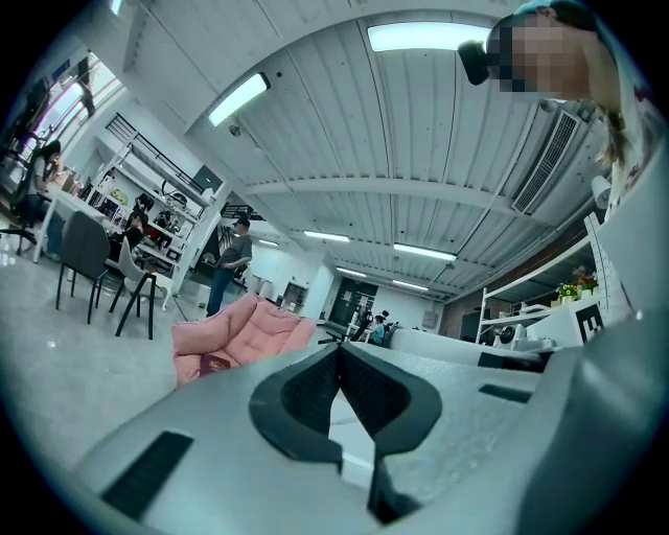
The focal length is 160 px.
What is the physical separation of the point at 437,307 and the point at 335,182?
481.4cm

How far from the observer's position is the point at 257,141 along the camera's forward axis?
6.436 ft

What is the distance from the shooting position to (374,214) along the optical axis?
2876 millimetres

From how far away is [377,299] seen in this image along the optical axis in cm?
500.0

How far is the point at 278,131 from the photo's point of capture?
172.3 cm

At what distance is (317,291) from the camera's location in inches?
194.65

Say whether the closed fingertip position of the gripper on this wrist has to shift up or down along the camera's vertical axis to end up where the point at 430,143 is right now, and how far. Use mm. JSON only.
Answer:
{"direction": "up", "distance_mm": 1363}

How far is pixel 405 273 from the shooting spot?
16.082 ft

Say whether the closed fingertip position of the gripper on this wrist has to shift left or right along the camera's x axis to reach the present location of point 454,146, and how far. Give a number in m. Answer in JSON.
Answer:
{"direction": "right", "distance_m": 1.227}

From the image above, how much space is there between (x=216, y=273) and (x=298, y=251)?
3603mm

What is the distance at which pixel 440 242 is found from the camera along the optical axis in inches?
111.31

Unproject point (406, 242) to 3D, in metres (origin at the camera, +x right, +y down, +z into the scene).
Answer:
(1.565, -0.516, 3.350)

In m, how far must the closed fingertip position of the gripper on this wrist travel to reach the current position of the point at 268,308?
1.169

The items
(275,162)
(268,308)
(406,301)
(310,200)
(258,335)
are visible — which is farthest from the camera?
(406,301)

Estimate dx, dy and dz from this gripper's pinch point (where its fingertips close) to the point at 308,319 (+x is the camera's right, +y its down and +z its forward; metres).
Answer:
(-0.211, 0.345, 1.028)

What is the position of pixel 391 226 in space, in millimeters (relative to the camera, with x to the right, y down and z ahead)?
(1102, -792, 3004)

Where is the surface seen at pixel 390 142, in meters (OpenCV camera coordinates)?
(0.615, -1.399, 1.474)

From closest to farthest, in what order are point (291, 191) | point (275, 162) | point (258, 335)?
point (258, 335)
point (275, 162)
point (291, 191)

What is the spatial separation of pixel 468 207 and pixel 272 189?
11.335 ft

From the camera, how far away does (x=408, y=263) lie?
13.786 ft

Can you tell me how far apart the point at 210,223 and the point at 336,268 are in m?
3.811

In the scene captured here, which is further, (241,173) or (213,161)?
(241,173)

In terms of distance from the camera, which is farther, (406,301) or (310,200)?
(406,301)

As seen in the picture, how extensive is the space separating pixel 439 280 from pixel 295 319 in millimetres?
4843

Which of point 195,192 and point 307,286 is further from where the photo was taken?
point 307,286

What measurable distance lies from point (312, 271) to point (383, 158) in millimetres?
3884

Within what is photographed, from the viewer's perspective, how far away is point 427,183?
1763mm
